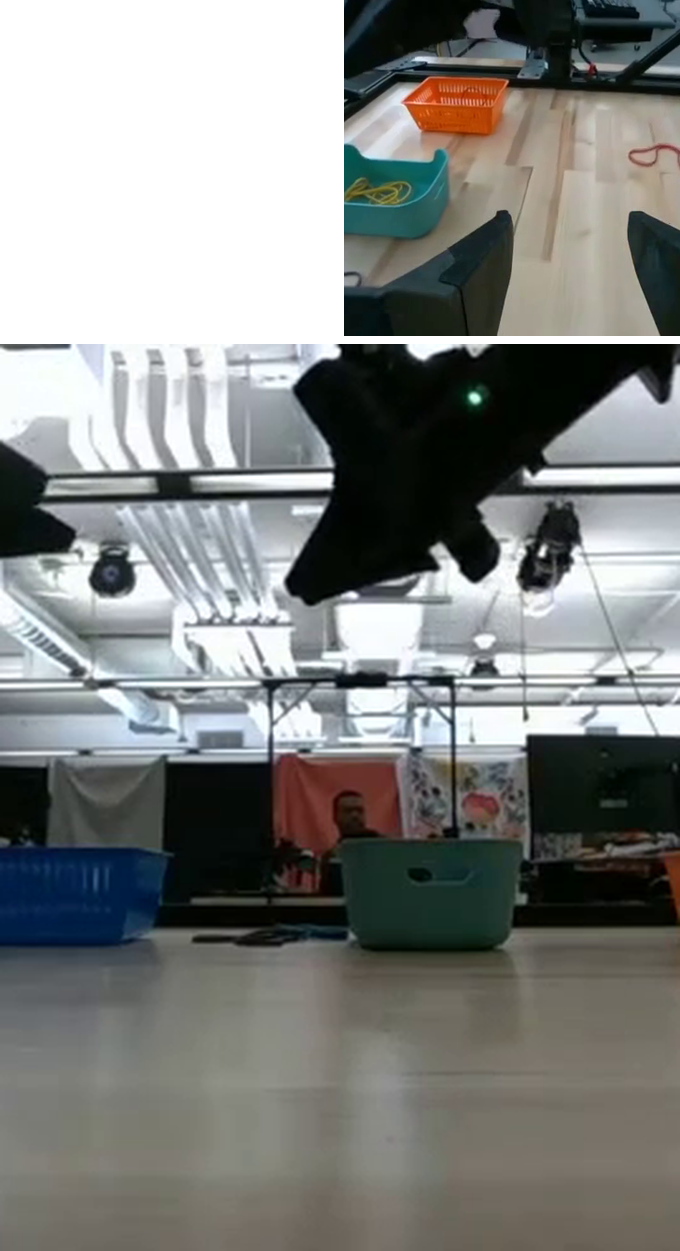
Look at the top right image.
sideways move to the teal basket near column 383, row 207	left: 163 mm
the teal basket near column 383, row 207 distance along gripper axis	158 mm
